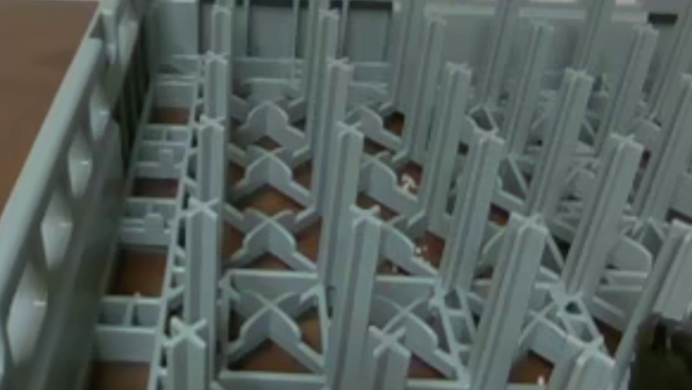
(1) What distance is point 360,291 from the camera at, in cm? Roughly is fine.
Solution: 27
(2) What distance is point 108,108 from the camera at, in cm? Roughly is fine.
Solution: 33
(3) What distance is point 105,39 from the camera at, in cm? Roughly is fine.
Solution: 34
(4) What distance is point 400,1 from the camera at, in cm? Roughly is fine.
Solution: 48
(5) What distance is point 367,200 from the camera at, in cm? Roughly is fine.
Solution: 41
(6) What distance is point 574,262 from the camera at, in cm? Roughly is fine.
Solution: 35
